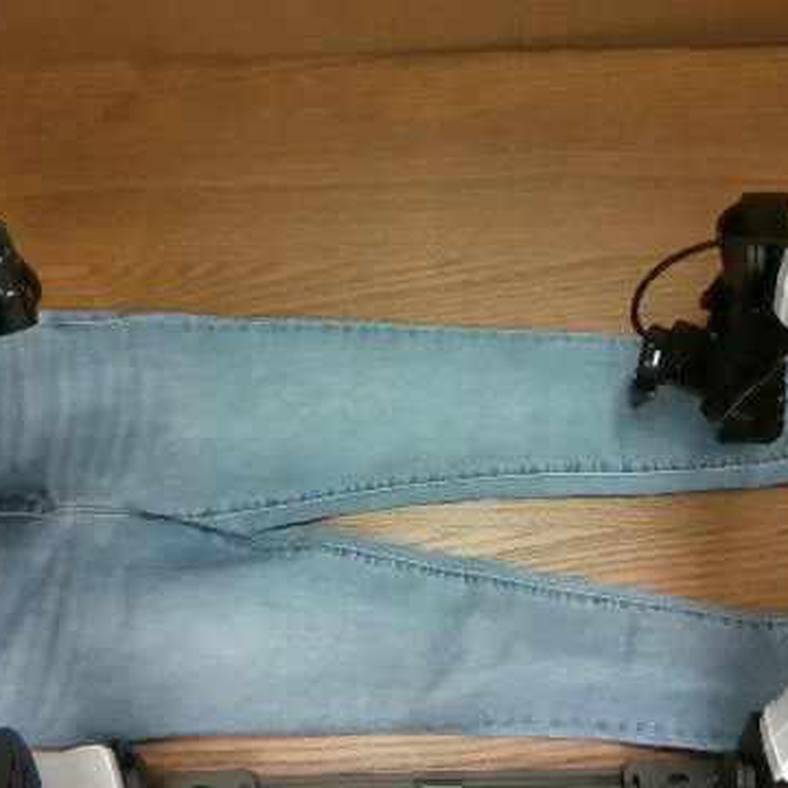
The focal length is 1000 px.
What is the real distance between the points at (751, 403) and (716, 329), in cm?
7.7
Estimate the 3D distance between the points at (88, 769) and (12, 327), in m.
0.288
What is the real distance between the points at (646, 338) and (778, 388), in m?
0.118
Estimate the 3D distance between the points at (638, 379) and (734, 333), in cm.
10.6
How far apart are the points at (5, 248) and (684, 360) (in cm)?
54.7
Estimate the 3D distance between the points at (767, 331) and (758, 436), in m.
0.139
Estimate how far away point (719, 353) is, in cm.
80.9
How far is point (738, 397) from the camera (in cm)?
84.1
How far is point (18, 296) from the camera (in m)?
0.586
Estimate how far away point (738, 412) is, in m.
0.843
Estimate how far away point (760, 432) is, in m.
0.855
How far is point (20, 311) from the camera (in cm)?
58.7
